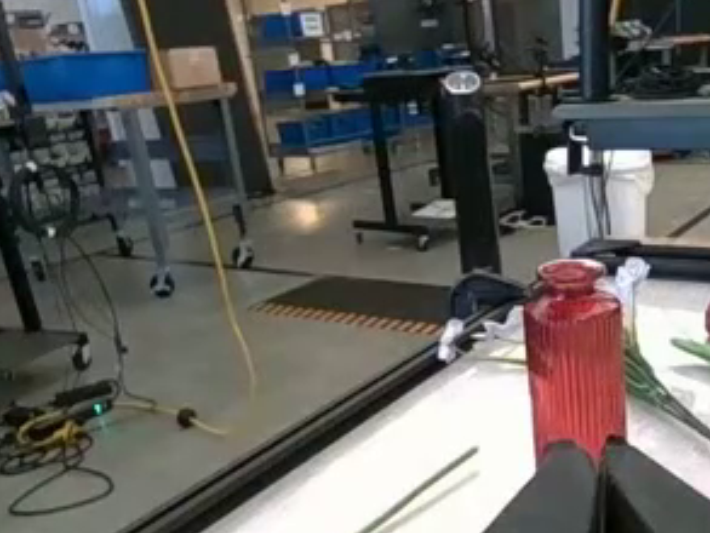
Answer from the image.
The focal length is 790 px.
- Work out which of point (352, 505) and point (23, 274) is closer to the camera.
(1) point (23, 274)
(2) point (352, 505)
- 2
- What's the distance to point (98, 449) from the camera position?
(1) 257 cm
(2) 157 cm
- 1
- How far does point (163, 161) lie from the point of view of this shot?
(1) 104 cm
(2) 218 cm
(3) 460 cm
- 3
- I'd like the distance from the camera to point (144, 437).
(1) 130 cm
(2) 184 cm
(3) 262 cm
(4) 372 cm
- 3
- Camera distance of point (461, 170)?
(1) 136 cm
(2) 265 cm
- 2
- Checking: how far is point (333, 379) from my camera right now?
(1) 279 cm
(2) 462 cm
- 1
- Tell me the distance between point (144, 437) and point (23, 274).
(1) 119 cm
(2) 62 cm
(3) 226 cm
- 1
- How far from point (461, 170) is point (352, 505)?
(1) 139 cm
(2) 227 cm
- 2
